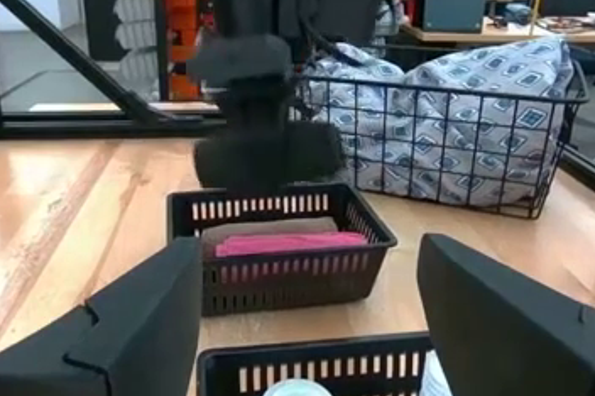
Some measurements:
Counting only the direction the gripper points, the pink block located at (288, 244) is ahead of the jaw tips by 25 cm.
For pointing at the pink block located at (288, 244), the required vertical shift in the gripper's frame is down.
